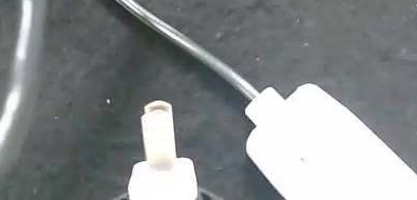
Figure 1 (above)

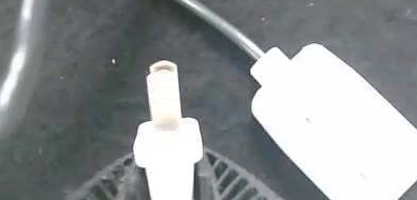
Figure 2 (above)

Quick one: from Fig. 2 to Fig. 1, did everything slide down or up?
down
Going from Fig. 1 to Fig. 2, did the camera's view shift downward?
yes
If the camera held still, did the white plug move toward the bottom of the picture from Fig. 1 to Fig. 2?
no
